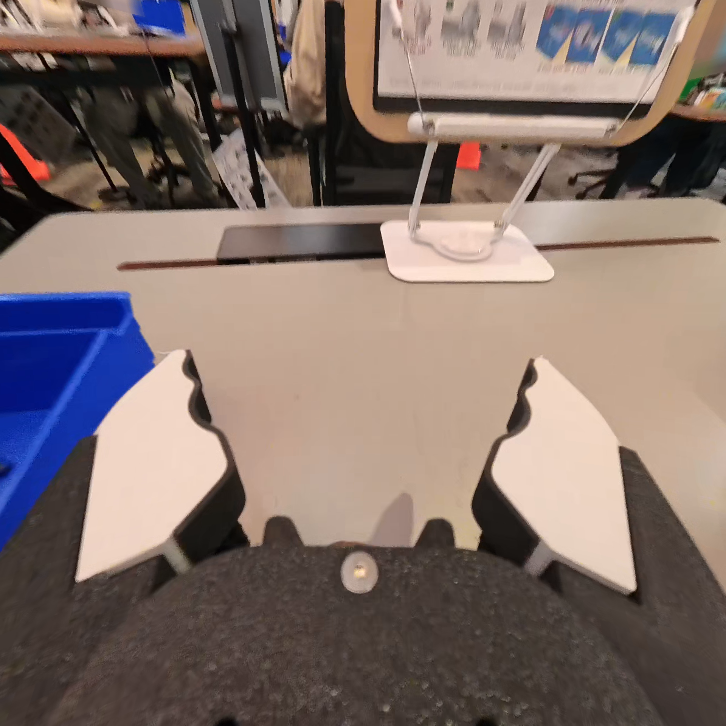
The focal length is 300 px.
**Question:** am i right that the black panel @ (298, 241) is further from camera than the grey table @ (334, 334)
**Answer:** yes

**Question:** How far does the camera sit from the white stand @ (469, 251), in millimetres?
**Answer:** Approximately 425 millimetres.

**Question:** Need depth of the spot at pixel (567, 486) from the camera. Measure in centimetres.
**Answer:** Roughly 6.8 centimetres.

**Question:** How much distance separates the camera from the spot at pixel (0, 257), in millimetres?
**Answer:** The camera is 394 millimetres from the spot at pixel (0, 257).

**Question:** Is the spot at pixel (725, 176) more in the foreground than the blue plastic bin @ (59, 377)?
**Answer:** no

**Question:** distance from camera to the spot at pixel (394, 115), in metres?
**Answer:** Close to 0.295 metres.

